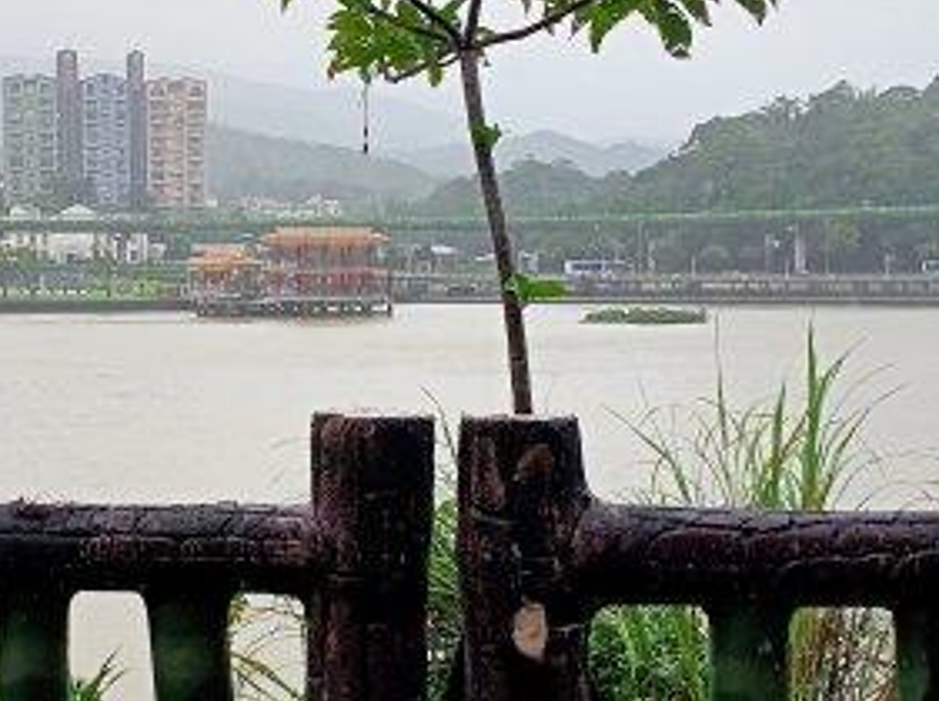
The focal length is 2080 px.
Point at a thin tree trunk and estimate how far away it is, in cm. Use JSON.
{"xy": [496, 231], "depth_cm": 493.9}
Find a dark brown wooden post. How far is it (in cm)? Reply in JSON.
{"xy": [526, 659], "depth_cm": 425.5}
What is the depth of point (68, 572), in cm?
437.0
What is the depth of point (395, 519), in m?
4.261
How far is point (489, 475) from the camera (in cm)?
423.9
